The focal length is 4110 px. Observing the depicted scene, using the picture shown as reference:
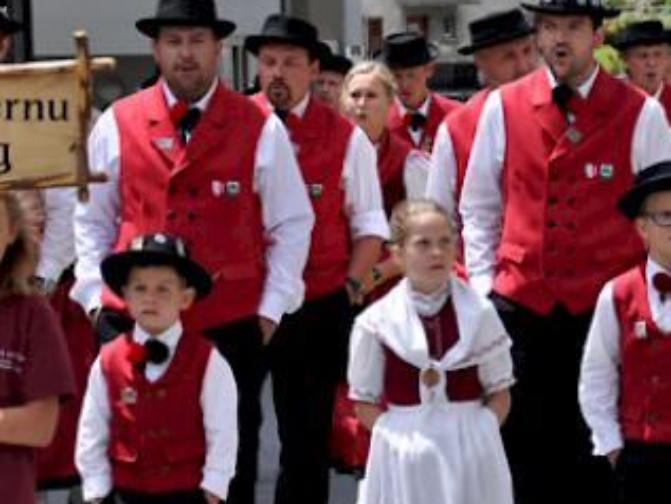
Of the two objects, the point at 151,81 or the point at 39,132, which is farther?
the point at 151,81

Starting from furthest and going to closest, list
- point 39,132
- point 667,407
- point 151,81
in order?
point 151,81 > point 667,407 > point 39,132

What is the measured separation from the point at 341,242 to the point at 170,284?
4.69m

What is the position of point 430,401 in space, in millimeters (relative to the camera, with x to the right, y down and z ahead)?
(273, 427, 11773)

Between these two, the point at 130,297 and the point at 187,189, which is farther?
the point at 187,189

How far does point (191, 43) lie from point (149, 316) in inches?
94.1

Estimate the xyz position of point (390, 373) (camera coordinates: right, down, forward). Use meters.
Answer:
(0.16, 0.35, 11.84)

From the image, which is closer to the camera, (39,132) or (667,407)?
(39,132)

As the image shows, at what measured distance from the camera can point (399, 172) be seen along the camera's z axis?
17.6m

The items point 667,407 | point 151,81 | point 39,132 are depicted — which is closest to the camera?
point 39,132

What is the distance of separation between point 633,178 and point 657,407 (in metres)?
1.48

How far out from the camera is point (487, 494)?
11.7 metres

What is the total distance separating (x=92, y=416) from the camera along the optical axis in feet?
37.7

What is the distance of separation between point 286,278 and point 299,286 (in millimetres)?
53

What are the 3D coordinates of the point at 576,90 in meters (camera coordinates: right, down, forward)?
(0.80, -0.54, 13.61)

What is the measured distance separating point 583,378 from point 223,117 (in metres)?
2.20

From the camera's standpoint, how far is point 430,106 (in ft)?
62.5

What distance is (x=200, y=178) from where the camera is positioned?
13559 mm

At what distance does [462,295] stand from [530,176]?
1.81 meters

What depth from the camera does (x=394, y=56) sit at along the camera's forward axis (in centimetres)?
1910

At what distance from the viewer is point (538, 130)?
13.7 metres

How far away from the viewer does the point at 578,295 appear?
13432 mm

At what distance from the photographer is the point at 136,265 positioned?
1143 cm
